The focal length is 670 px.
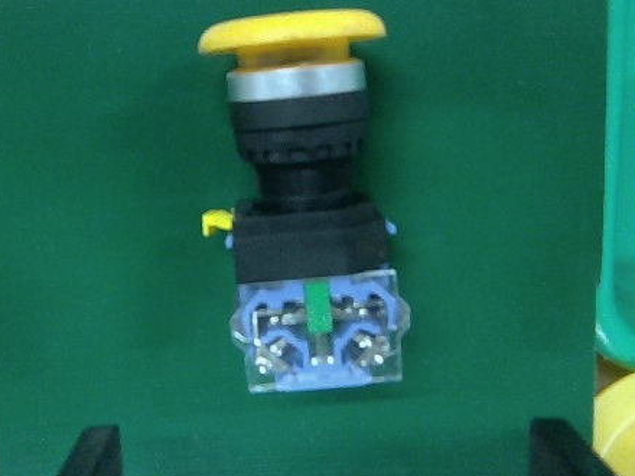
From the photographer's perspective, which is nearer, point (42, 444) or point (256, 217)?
point (256, 217)

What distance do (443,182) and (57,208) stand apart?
3.61 inches

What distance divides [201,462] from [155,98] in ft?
0.296

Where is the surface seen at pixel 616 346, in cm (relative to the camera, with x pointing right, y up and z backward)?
(9.4, -3.4, -22.1)

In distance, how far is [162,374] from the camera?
16.5cm

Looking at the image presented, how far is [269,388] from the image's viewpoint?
0.147 metres

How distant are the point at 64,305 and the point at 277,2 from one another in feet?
0.288

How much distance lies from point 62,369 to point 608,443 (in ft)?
0.547

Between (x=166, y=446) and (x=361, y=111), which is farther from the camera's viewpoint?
(x=166, y=446)

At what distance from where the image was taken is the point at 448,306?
0.167 m

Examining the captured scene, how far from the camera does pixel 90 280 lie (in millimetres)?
159

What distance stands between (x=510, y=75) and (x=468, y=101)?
0.037ft

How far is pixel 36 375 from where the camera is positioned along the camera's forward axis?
16.2 cm

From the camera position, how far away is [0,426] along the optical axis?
0.535ft

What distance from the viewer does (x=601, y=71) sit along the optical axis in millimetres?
158

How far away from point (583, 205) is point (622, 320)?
0.077 m

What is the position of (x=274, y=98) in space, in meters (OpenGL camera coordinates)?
(-0.008, 0.027, -0.129)

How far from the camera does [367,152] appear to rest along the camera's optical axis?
15.8cm

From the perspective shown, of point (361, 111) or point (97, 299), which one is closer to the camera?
point (361, 111)

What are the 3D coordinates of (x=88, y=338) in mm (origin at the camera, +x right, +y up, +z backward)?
(-55, -24, -161)

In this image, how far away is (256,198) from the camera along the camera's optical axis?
0.147 metres
